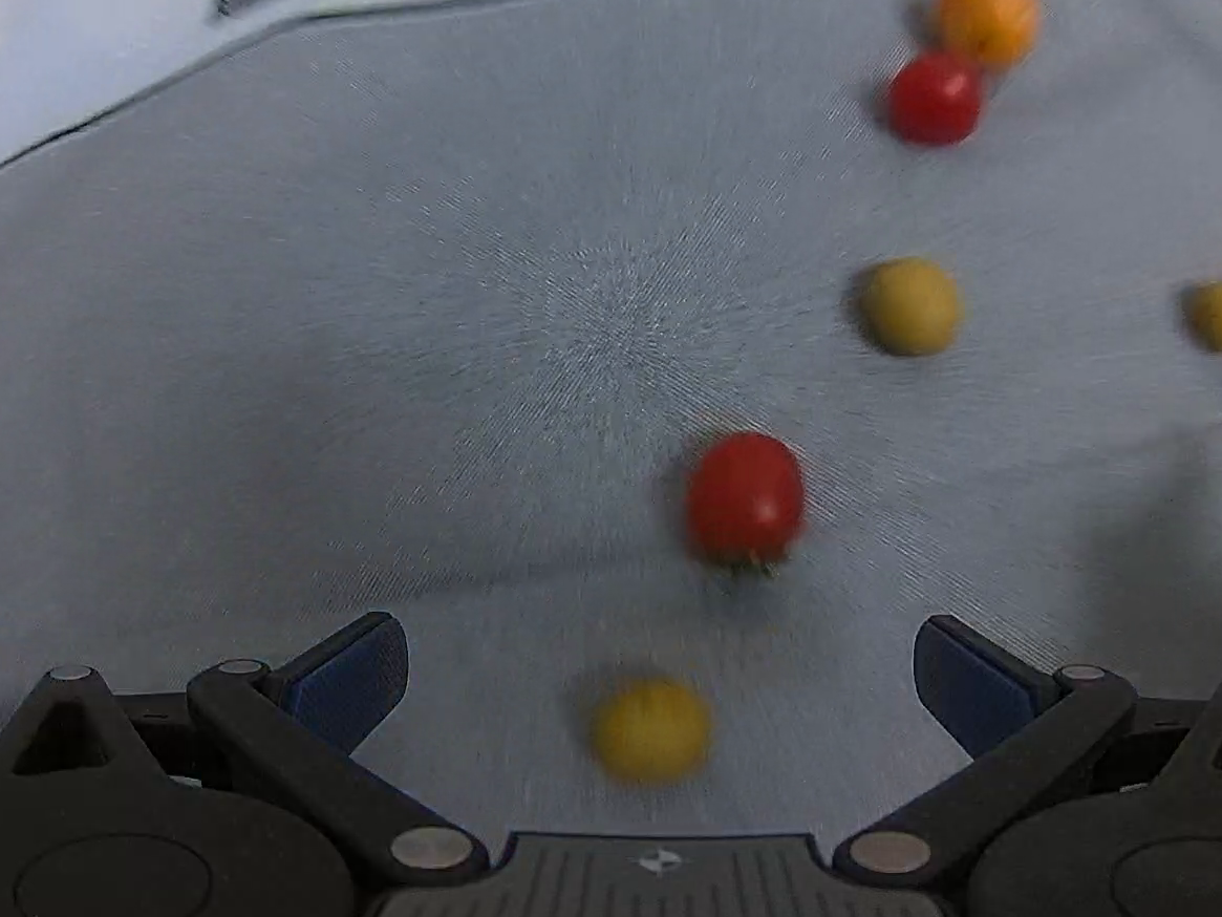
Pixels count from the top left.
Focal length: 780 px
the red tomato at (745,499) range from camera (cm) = 18
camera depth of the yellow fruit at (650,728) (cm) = 17
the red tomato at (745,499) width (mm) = 29
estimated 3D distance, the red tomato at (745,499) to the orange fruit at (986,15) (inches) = 7
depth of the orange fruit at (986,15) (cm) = 21
